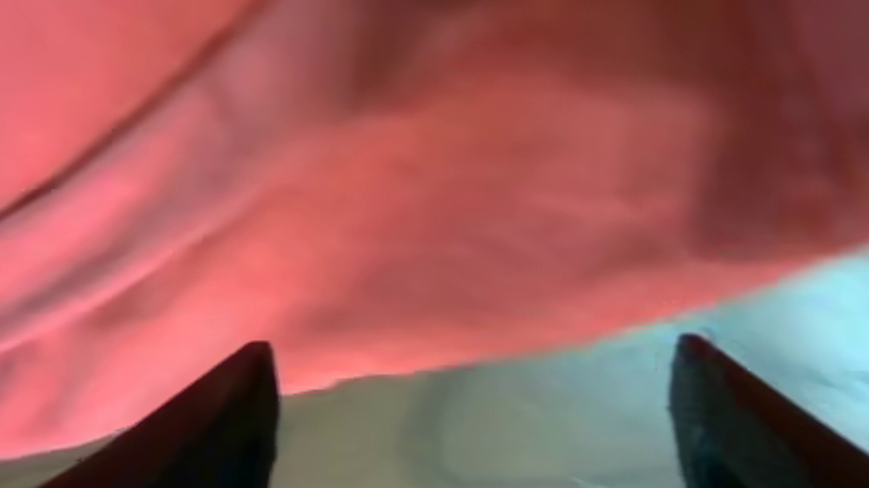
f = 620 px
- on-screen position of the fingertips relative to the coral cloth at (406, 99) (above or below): below
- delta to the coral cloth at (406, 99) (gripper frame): left 14 mm, up 28 mm and forward 55 mm
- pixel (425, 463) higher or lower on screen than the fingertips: lower
